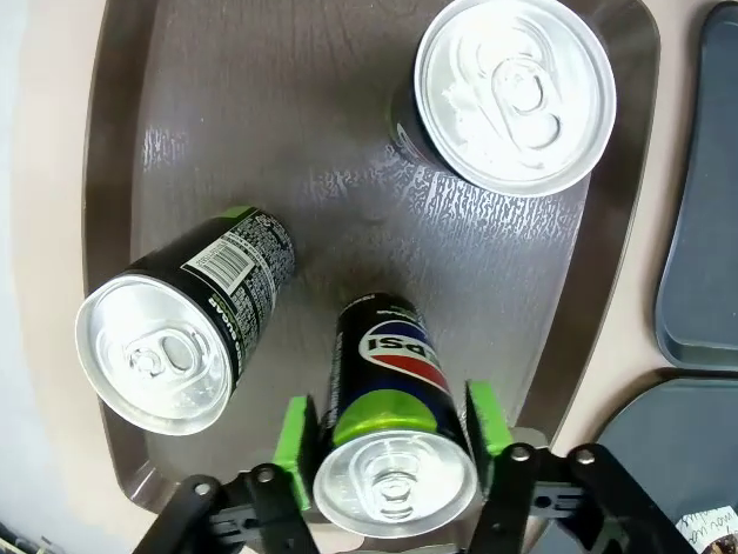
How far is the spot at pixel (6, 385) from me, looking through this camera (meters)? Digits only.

0.258

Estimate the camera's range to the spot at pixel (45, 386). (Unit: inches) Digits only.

10.0

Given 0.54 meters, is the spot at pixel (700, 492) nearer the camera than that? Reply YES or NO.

YES.

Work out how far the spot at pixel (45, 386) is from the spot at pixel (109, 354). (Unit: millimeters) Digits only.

233

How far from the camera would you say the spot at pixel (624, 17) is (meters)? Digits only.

0.167

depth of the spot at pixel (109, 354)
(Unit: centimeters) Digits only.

11.0

